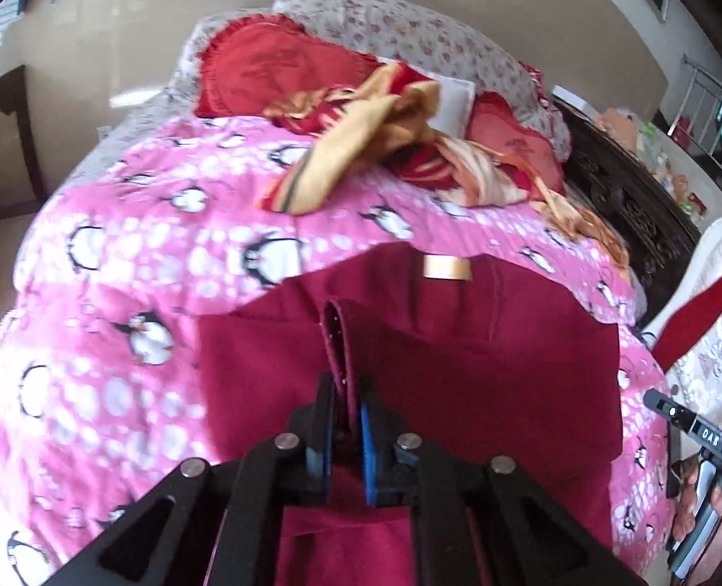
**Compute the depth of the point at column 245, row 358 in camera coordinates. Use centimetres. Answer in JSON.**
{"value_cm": 17.2}

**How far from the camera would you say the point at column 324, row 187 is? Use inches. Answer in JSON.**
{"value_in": 9.8}

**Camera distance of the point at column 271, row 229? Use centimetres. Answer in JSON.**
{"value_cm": 23.2}

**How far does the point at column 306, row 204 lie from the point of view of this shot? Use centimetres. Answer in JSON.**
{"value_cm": 24.6}

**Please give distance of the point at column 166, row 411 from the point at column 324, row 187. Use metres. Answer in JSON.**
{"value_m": 0.212}

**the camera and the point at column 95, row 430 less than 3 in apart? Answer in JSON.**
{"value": false}

